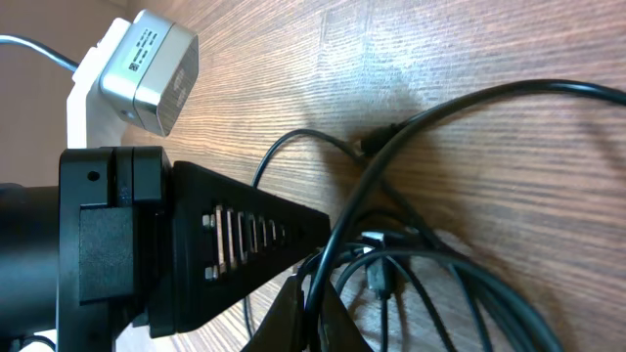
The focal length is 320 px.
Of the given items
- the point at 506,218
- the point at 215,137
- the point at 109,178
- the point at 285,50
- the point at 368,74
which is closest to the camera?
the point at 109,178

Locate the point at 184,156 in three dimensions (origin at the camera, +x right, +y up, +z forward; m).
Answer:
(-0.144, 0.021, 0.365)

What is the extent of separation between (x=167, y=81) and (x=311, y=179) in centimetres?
10.1

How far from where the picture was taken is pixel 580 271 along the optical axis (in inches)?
3.98

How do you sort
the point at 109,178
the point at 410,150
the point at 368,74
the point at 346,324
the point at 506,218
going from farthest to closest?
1. the point at 368,74
2. the point at 410,150
3. the point at 506,218
4. the point at 109,178
5. the point at 346,324

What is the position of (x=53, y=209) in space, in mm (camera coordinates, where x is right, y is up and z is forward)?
(-90, -12, 110)

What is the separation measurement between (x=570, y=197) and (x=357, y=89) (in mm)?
107

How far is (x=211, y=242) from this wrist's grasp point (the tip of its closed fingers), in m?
0.050

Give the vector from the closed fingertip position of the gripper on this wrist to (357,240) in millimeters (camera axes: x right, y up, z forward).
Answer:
(24, 2, 66)

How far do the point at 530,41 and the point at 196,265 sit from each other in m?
0.148

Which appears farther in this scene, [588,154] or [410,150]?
[410,150]

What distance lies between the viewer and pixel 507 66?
0.391ft

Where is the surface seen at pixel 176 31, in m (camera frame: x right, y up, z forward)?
(-0.057, 0.062, 0.135)

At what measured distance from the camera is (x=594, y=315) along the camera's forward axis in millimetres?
98

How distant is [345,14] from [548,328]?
175 mm

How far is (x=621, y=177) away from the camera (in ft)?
0.311

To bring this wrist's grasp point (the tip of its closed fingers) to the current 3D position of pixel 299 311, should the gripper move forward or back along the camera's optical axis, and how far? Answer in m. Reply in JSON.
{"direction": "back", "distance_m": 0.021}

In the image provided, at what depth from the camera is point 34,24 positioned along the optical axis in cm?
55.5

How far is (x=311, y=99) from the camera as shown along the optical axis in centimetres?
20.3

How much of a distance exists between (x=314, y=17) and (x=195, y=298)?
0.177 m

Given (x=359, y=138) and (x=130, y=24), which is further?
(x=359, y=138)

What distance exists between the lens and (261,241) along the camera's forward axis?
5.43 inches

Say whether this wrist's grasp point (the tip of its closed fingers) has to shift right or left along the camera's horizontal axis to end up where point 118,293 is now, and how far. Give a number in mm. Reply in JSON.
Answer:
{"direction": "left", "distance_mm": 55}

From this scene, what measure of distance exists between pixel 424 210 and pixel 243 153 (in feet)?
0.544

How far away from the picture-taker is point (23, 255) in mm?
101

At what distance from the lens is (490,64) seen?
4.87 inches

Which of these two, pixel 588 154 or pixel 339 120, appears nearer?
pixel 588 154
